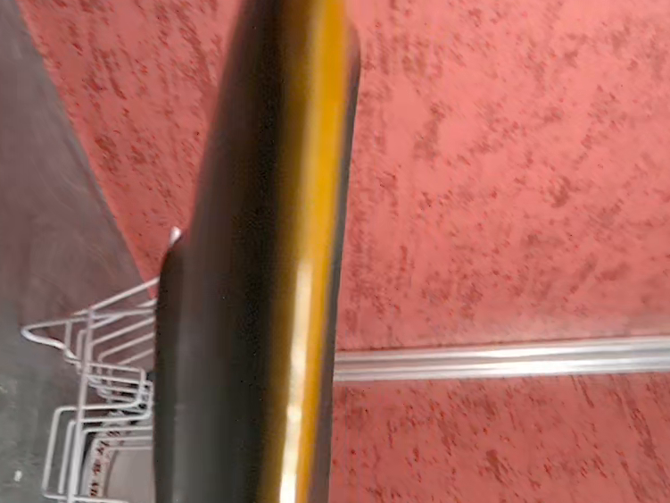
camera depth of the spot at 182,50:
48.9 centimetres
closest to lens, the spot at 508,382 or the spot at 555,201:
the spot at 555,201
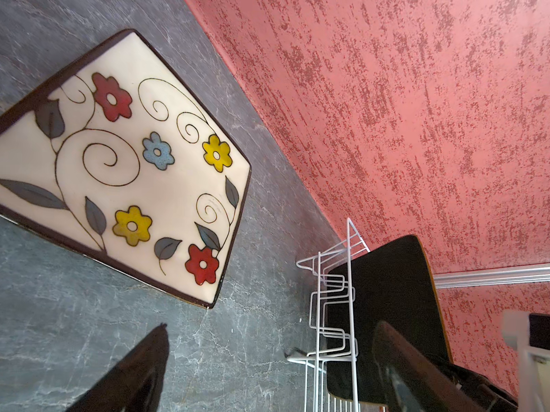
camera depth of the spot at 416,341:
29.4 centimetres
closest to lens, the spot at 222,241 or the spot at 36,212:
the spot at 36,212
